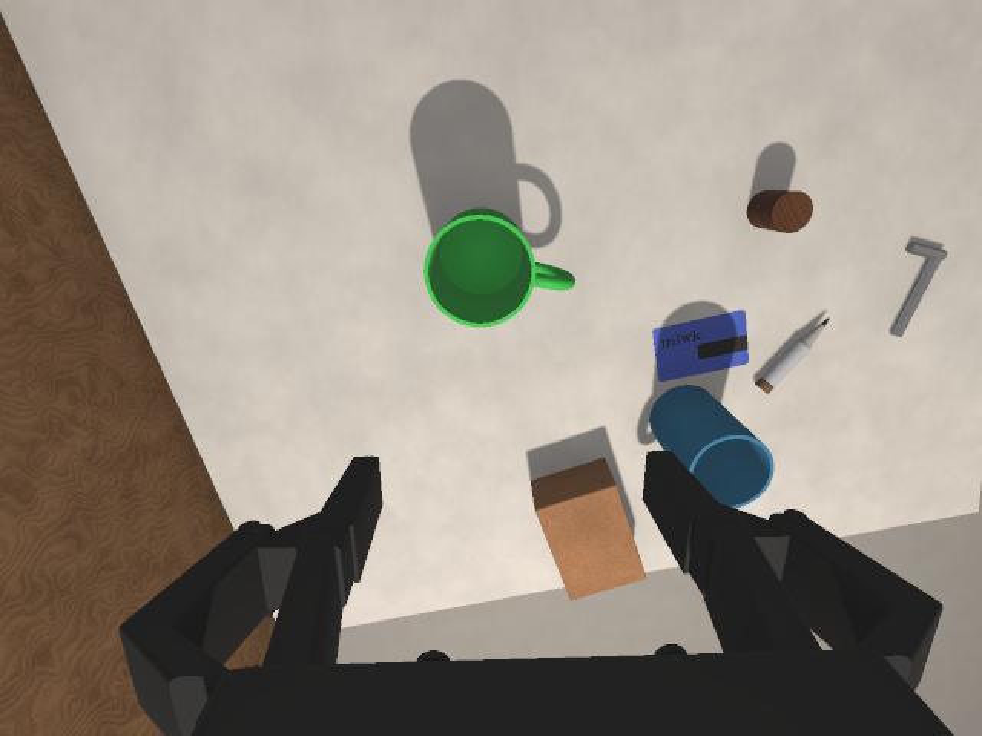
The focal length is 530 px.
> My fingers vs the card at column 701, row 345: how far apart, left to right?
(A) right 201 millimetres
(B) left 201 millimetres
(A)
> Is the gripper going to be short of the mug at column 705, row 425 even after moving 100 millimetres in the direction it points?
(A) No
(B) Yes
(B)
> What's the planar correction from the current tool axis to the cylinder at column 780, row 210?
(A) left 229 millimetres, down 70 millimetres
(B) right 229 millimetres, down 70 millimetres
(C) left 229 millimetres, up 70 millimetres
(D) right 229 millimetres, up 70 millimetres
(D)
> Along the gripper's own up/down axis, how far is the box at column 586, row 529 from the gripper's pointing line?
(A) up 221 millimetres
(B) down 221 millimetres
(B)
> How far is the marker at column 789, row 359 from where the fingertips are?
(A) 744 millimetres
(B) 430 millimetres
(B)
